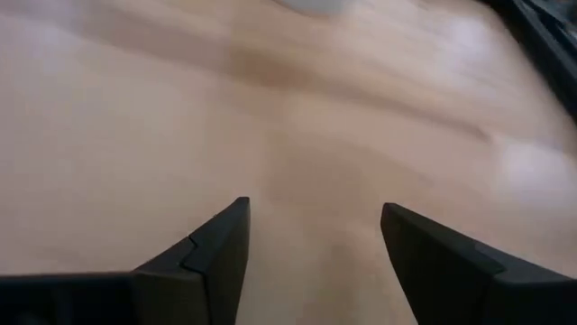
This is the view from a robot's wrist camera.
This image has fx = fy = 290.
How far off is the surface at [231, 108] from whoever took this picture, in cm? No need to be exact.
13 cm
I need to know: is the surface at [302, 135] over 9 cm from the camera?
yes
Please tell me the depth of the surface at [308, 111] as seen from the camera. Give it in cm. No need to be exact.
14 cm
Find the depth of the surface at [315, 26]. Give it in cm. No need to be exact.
19 cm
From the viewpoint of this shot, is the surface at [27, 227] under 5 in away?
yes
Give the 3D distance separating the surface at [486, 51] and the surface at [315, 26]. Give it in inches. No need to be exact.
7 in
